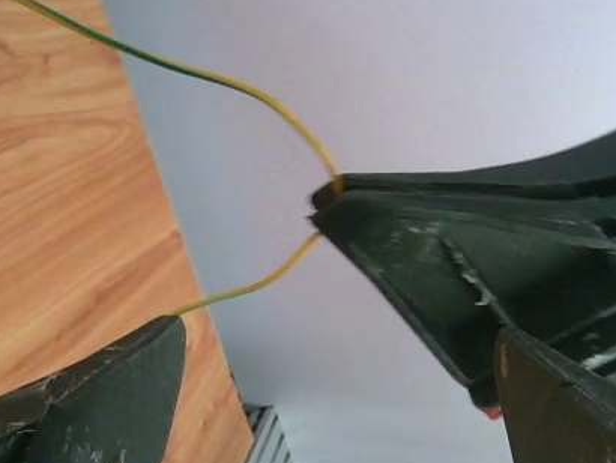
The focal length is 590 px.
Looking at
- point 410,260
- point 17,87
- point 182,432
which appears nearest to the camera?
point 410,260

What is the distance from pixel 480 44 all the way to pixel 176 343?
18.76 inches

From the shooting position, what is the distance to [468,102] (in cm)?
55.5

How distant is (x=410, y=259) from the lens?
163mm

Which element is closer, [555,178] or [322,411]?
[555,178]

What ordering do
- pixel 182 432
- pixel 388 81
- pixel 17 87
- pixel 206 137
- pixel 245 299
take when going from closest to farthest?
pixel 17 87 < pixel 182 432 < pixel 388 81 < pixel 206 137 < pixel 245 299

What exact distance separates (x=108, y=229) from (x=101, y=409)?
0.396 m

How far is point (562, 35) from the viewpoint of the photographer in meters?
0.516

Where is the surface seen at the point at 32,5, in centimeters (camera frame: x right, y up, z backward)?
(-19.0, 15.6, -42.1)

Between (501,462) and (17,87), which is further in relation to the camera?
(501,462)

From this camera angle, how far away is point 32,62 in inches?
16.77

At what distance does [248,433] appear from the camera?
65.3 cm

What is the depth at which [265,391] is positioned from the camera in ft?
2.383

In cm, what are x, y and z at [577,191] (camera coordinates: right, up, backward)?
(8.0, 1.2, -17.0)

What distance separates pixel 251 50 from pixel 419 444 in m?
0.492

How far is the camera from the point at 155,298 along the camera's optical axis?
52.1cm

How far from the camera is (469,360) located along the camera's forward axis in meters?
0.183

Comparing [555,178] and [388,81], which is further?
[388,81]

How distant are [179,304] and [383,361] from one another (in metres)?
0.253

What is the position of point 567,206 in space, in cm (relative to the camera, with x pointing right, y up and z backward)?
(7.3, 0.7, -16.2)

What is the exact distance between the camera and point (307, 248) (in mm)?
613

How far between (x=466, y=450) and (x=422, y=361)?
5.29 inches
